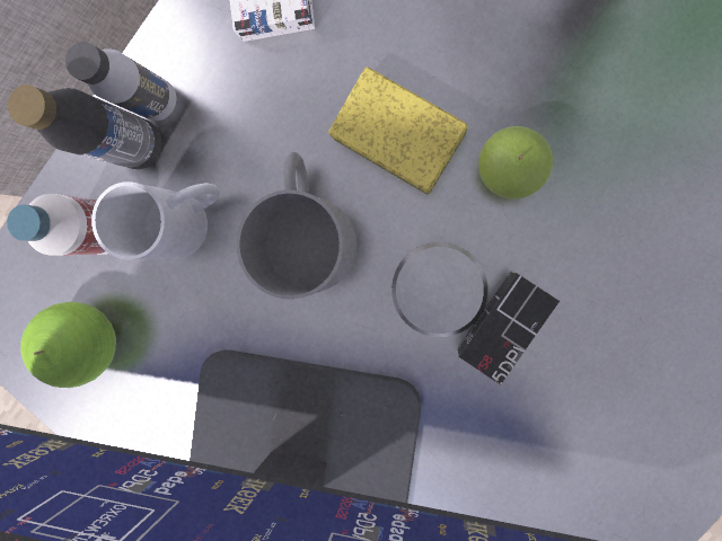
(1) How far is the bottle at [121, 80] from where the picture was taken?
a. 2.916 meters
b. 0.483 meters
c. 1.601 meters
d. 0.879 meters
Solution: b. 0.483 meters
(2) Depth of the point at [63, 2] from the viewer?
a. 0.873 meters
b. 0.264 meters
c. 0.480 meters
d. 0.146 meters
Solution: a. 0.873 meters
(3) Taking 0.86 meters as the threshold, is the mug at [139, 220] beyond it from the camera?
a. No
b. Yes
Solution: a. No
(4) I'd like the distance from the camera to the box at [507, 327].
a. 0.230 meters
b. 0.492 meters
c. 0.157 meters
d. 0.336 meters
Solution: b. 0.492 meters
